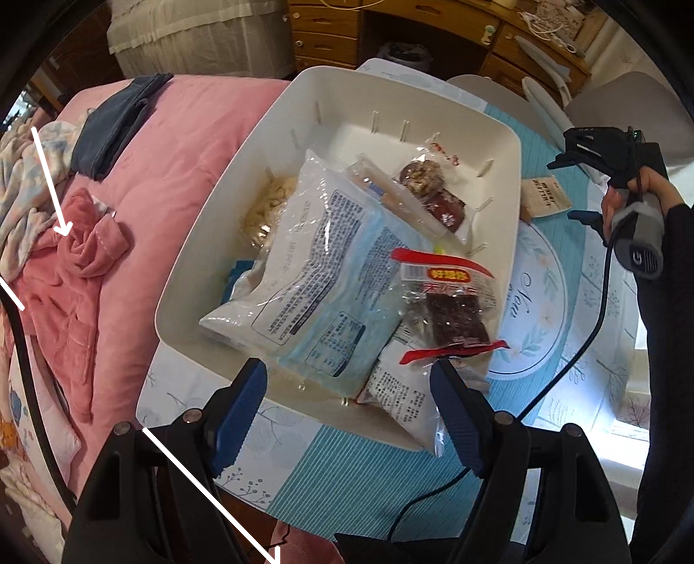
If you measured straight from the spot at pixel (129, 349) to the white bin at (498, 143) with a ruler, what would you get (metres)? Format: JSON {"value_m": 0.670}
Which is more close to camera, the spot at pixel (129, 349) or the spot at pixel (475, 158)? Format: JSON {"value": "spot at pixel (475, 158)"}
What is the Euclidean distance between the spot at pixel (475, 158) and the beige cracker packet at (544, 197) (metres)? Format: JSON {"value_m": 0.117}
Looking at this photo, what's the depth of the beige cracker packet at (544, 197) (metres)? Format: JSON {"value_m": 0.272}
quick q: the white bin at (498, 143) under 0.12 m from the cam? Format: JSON {"value": false}
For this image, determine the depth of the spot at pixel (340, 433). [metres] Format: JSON {"value_m": 0.240}
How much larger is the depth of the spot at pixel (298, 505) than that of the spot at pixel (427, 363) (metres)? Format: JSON {"value_m": 0.062}
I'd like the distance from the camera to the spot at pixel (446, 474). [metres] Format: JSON {"value_m": 0.231}
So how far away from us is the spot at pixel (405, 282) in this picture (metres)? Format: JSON {"value_m": 0.181}
